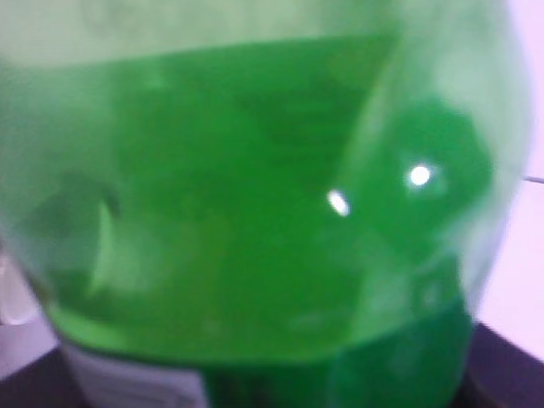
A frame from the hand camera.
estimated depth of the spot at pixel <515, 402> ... 0.061 meters
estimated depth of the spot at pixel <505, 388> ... 0.065 meters
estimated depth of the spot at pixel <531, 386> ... 0.065 meters
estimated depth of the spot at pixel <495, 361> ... 0.072 meters
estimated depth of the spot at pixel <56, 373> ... 0.073 meters
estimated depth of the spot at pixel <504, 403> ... 0.061 meters
